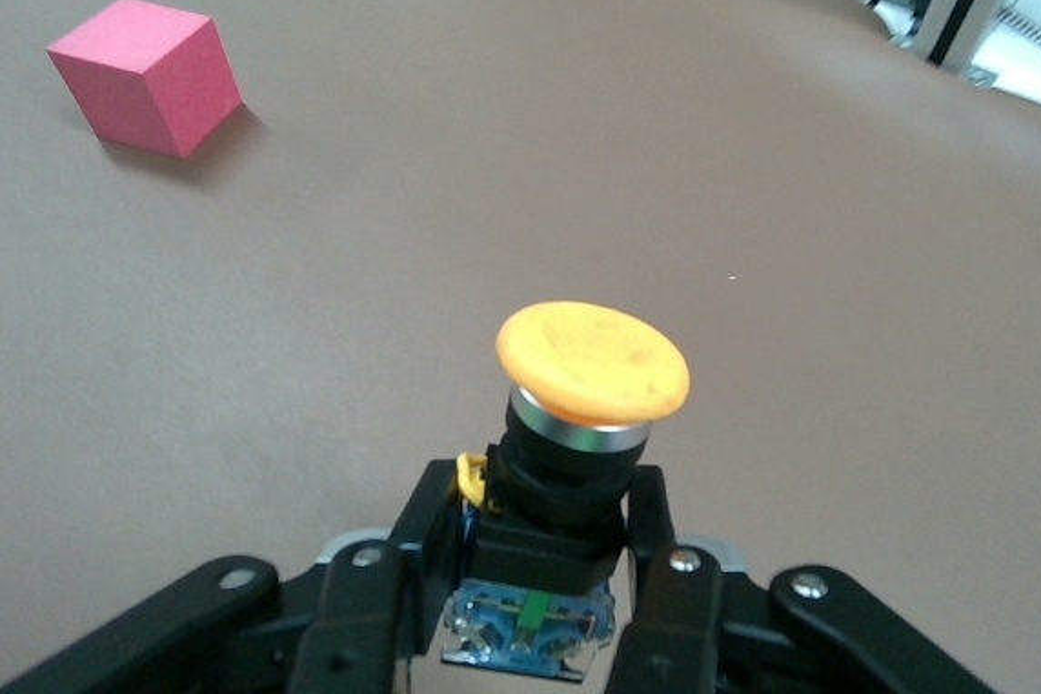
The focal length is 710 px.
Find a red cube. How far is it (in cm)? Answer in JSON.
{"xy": [142, 66], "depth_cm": 36.4}
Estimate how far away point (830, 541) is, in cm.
28.6
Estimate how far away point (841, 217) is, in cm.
40.9
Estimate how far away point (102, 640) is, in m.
0.095
